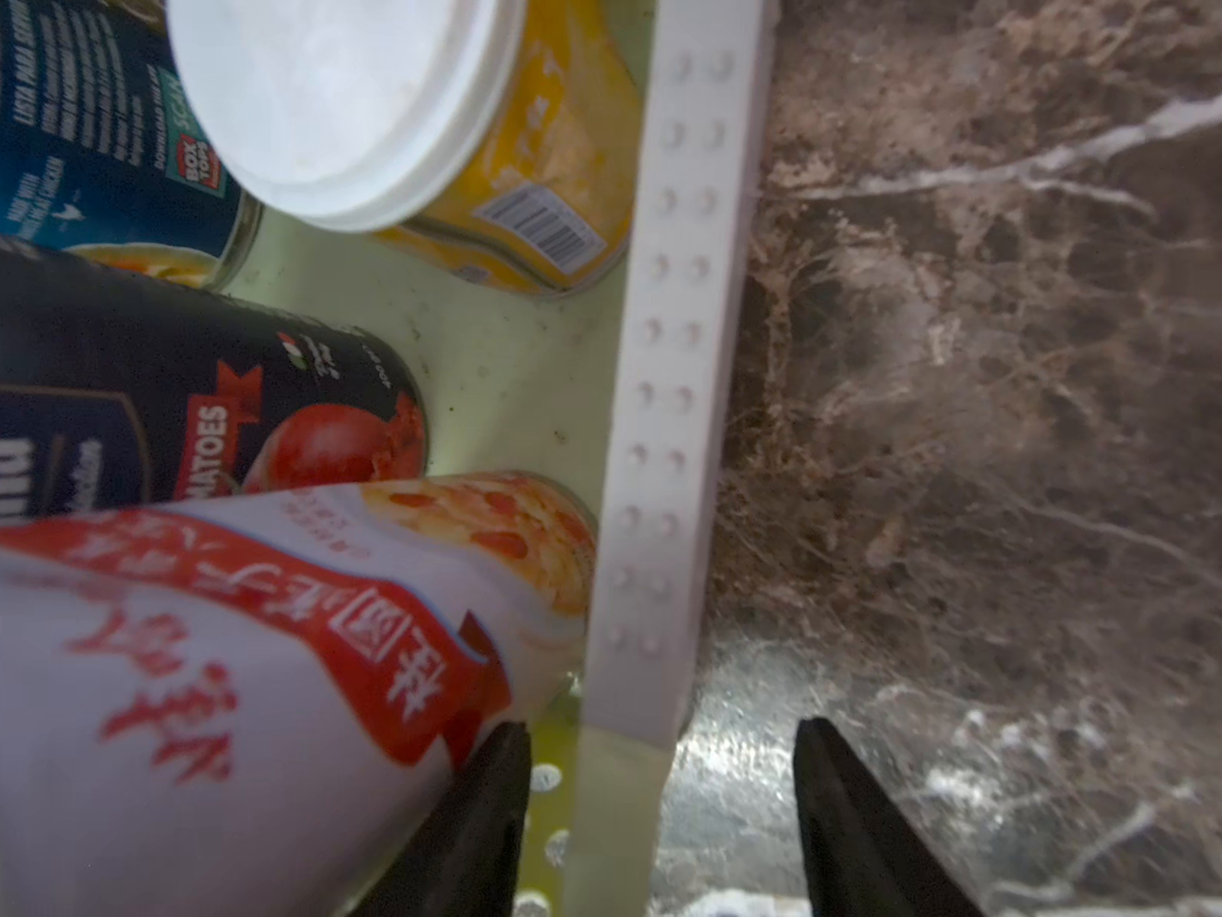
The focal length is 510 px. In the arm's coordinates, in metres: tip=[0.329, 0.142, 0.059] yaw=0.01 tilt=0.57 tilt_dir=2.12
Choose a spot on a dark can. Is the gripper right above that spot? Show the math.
Dark can: pixel (114, 387)
Going straight down, the gripper lands at: (716, 659)
Offset right in the image ≈ -0.086 m
Offset up in the image ≈ 0.062 m
Image right, in the arm's axes = (cos(yaw), sin(yaw)) = (cos(0.01), sin(0.01)) = (1.000, 0.010)
Image up, in the arm's axes = (-sin(yaw), cos(yaw)) = (-0.010, 1.000)
Move = offset right × image right + offset up × image up = -0.086 × (1.000, 0.010) + 0.062 × (-0.010, 1.000) = (-0.087, 0.061) m
New position = tip + move = (0.329, 0.142) + (-0.087, 0.061) = (0.242, 0.203) m
Length of the move = √((-0.087)² + 0.061²) = 0.106 m
Lined up (within 0.02 m)? 0.106 ≥ 0.02, so no
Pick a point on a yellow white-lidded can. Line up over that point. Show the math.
Yellow white-lidded can: pixel (441, 125)
Going straight down, the gripper lands at: (716, 659)
Offset right in the image ≈ -0.026 m
Offset up in the image ≈ 0.097 m
Image right, in the arm's axes = (cos(yaw), sin(yaw)) = (cos(0.01), sin(0.01)) = (1.000, 0.010)
Image up, in the arm's axes = (-sin(yaw), cos(yaw)) = (-0.010, 1.000)
Move = offset right × image right + offset up × image up = -0.026 × (1.000, 0.010) + 0.097 × (-0.010, 1.000) = (-0.027, 0.097) m
New position = tip + move = (0.329, 0.142) + (-0.027, 0.097) = (0.302, 0.239) m
Length of the move = √((-0.027)² + 0.097²) = 0.101 m
Already lined up (within 0.02 m)? 0.101 ≥ 0.02, so no
